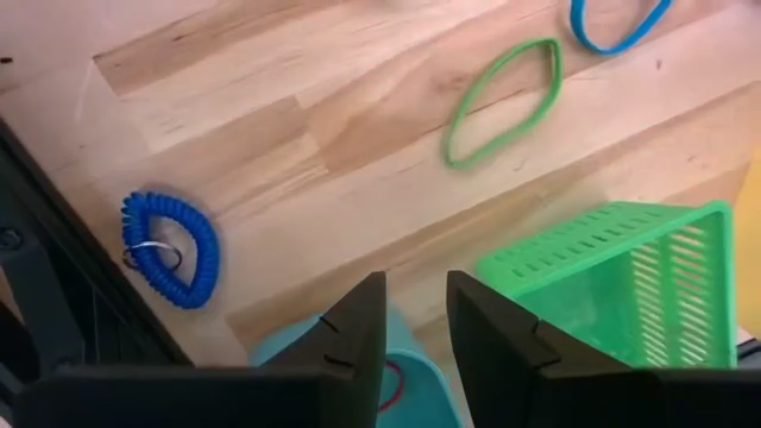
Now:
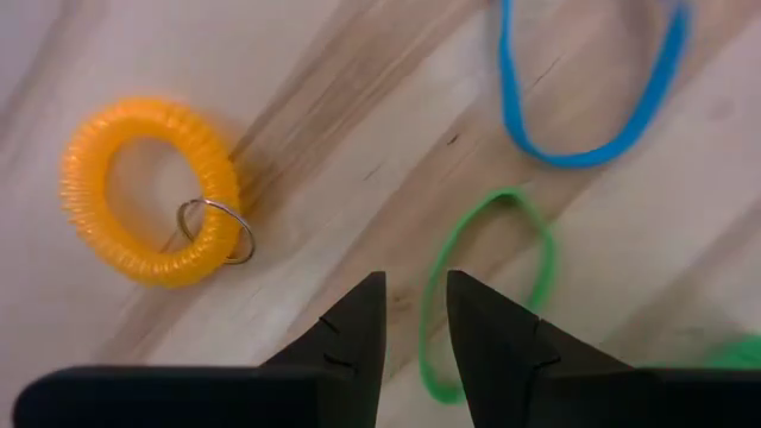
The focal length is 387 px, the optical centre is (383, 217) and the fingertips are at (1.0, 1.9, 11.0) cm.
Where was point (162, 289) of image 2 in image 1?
out of view
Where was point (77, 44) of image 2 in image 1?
out of view
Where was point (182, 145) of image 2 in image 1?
out of view
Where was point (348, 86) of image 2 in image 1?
out of view
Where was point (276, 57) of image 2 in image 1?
out of view
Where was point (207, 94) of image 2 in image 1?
out of view
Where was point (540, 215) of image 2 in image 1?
[562, 68]
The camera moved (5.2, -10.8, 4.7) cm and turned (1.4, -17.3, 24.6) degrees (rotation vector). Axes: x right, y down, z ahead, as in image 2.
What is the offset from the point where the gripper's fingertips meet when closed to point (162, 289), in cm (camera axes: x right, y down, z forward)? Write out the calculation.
Match in image 1: out of view, so can't triangulate
Depth by eye ~ 12.4 cm
Right of the camera = (x - centre x) * depth / focal length = (162 - 383) * 12.4 / 387 = -7.1 cm
Down from the camera = (y - centre y) * depth / focal length = (289 - 217) * 12.4 / 387 = 2.3 cm
From the fingertips = (right, down, depth) - fingertips = (-7.1, 2.3, 12.4) - (1.0, 1.9, 11.0) = (-8.1, 0.4, 1.4) cm
If I closed now, would that point be between the fingertips? no
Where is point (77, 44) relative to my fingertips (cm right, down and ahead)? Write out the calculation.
Match in image 1: out of view, so can't triangulate
Depth by eye ~ 10.4 cm
Right of the camera = (x - centre x) * depth / focal length = (77 - 383) * 10.4 / 387 = -8.2 cm
Down from the camera = (y - centre y) * depth / focal length = (44 - 217) * 10.4 / 387 = -4.6 cm
From the fingertips = (right, down, depth) - fingertips = (-8.2, -4.6, 10.4) - (1.0, 1.9, 11.0) = (-9.2, -6.5, -0.6) cm
If I closed now, would that point be between the fingertips? no
